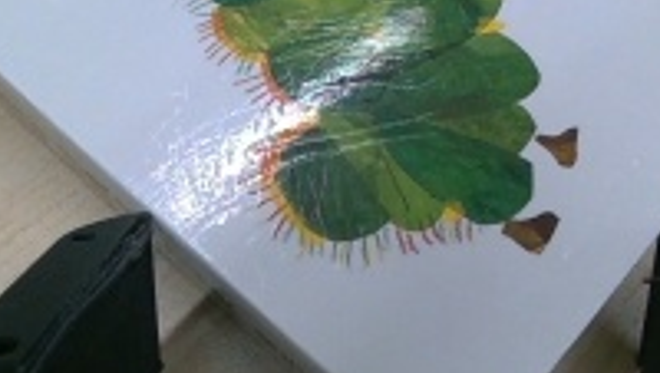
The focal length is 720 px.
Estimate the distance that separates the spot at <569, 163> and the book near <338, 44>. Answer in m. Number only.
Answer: 0.035
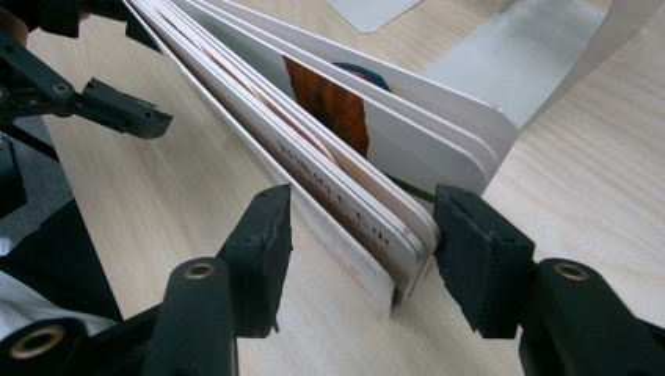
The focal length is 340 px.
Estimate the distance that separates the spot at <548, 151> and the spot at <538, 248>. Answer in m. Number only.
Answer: 0.067
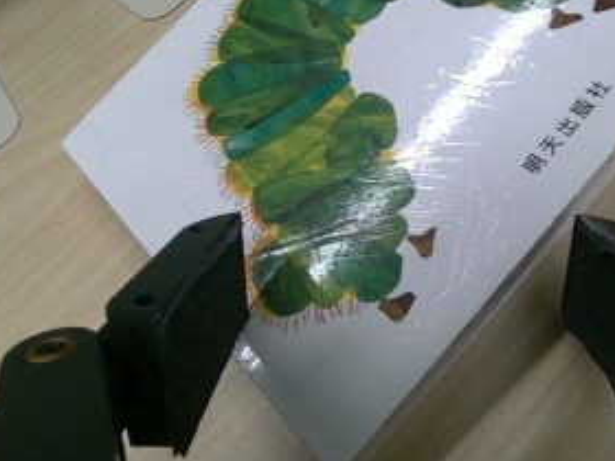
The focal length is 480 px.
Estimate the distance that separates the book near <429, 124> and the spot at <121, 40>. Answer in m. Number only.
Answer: 0.158
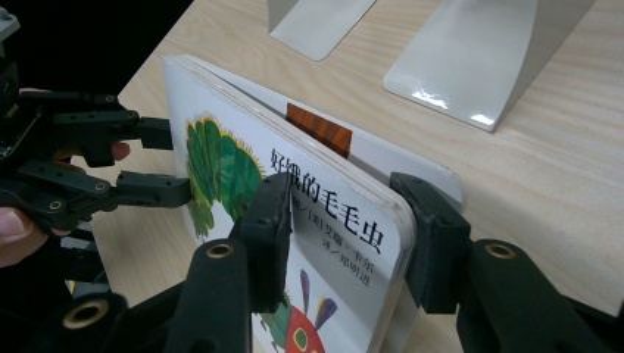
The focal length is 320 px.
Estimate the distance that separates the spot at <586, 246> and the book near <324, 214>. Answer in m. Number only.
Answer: 0.127
